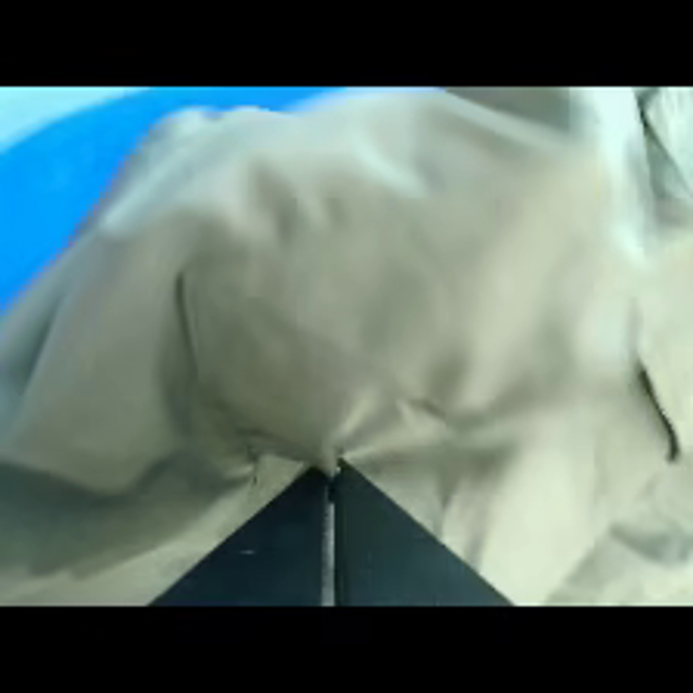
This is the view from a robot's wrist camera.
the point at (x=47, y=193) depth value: 17 centimetres.
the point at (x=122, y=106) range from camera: 17 centimetres.
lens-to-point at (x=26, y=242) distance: 17 centimetres.
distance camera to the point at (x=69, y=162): 17 centimetres.
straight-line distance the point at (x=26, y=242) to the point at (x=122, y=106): 4 centimetres.
